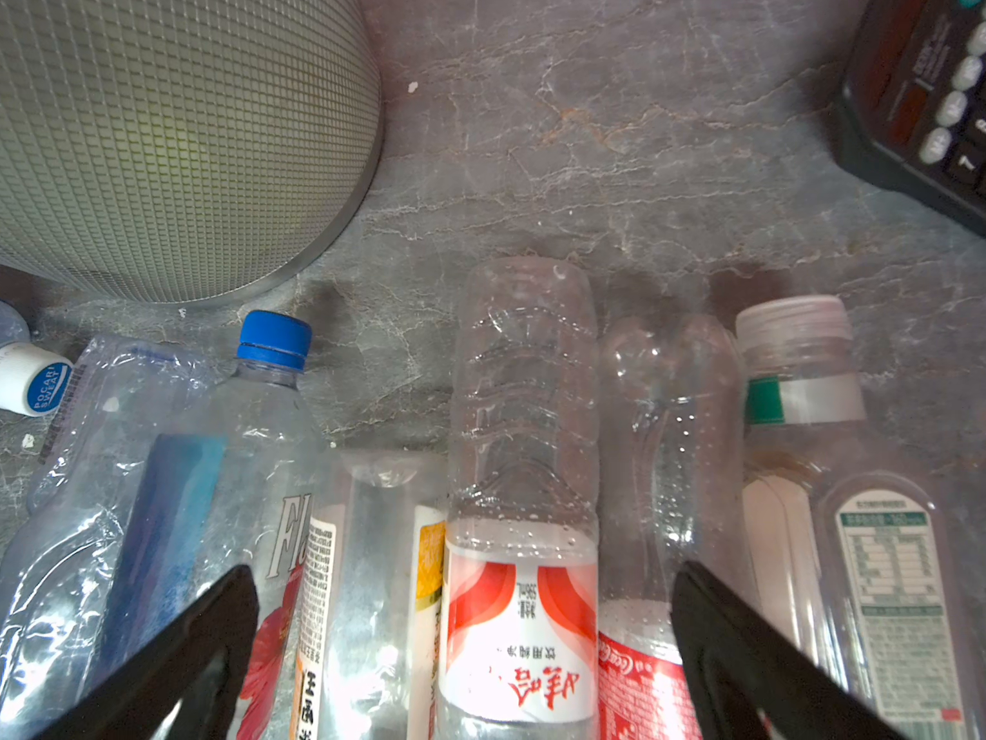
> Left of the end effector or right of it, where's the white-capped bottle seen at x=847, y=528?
Confirmed: right.
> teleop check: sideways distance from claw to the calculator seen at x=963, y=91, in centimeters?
Probably 25.1 cm right.
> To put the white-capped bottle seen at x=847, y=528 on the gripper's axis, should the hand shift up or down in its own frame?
It's down.
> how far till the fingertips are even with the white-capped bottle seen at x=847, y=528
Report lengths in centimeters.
5.0 cm along the approach axis.
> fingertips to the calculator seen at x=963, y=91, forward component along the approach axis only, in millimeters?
Approximately 187 mm.
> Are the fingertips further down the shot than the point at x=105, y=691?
No.
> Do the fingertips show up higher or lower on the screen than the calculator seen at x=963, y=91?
In the image, the fingertips appear lower than the calculator seen at x=963, y=91.
